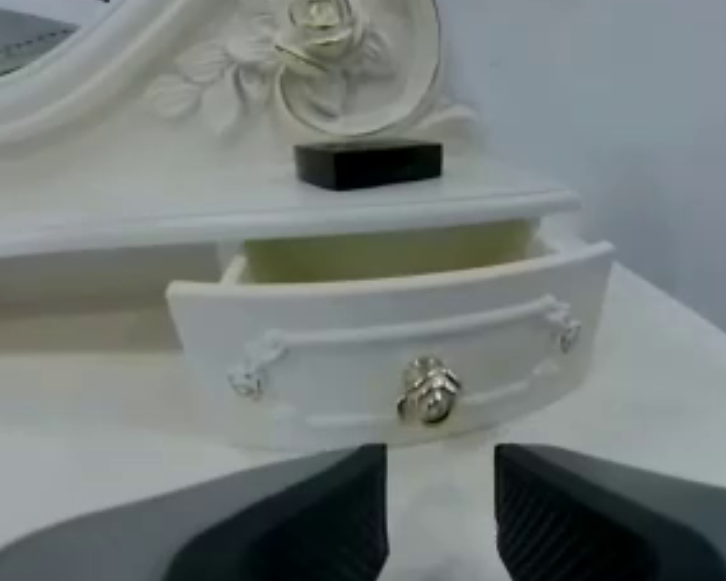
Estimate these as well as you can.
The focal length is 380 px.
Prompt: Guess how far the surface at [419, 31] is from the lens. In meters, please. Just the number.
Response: 0.232

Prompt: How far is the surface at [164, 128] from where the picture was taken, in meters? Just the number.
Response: 0.259

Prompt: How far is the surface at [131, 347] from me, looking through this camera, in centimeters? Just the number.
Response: 24.9

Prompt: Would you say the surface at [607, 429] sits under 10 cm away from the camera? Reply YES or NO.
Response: NO.

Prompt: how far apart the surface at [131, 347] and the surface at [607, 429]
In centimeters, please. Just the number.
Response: 28.6

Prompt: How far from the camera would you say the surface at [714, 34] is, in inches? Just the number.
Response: 9.8

